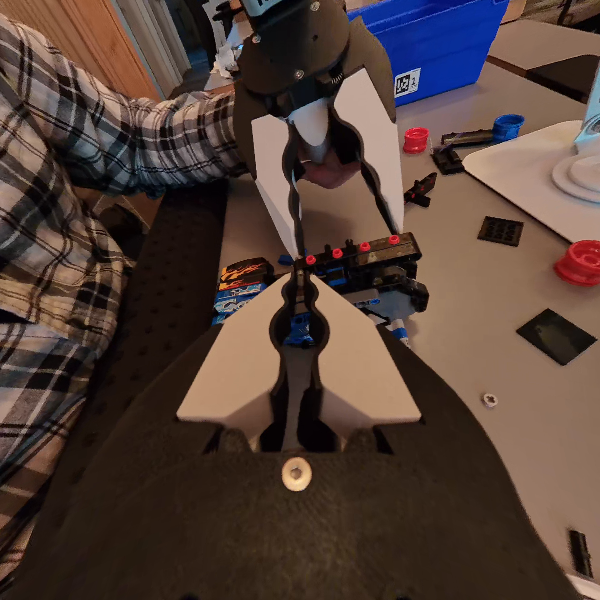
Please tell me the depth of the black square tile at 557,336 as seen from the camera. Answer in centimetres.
The depth is 17.7cm.

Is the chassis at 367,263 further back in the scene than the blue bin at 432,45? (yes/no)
No

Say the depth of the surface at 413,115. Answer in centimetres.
It's about 41.3cm away.

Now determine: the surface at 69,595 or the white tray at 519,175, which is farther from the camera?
Looks like the white tray at 519,175.

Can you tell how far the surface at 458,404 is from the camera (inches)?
About 2.6in.

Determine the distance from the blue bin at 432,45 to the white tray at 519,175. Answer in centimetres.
Approximately 26.6cm.

